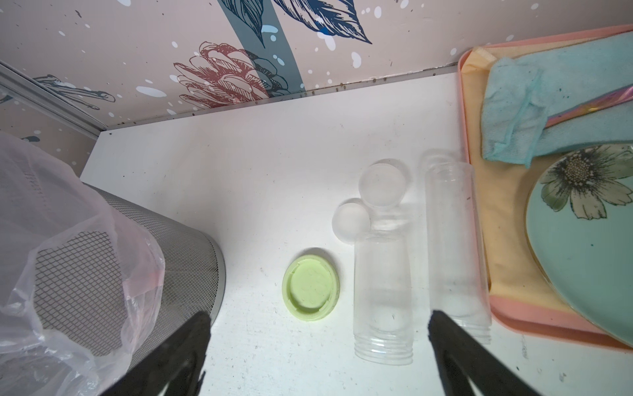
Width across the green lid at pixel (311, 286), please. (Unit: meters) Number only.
0.080
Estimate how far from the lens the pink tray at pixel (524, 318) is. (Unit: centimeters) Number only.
23.9
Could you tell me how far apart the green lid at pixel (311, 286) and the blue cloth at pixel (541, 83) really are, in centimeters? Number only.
40.9
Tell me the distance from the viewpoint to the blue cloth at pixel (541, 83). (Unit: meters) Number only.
0.302
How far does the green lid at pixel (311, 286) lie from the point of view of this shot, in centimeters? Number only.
31.0
